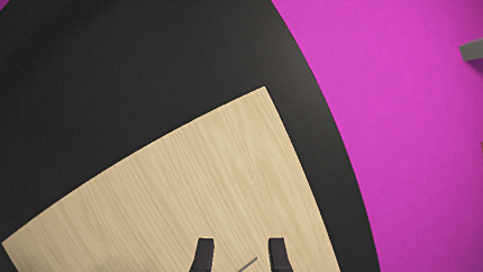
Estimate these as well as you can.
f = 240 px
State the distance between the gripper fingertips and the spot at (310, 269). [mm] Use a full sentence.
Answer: The gap from the gripper tips to the spot at (310, 269) is around 162 mm.
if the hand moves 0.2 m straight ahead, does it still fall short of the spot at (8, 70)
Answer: no
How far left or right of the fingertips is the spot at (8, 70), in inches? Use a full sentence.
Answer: The TCP must translate sideways to align with the spot at (8, 70), by 11.9 in left.
